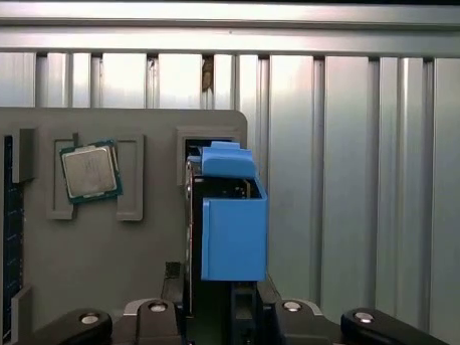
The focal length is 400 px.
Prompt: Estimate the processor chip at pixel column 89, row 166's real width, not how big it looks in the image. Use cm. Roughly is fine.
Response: 4cm

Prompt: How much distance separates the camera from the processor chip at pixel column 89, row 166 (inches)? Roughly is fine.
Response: 10in

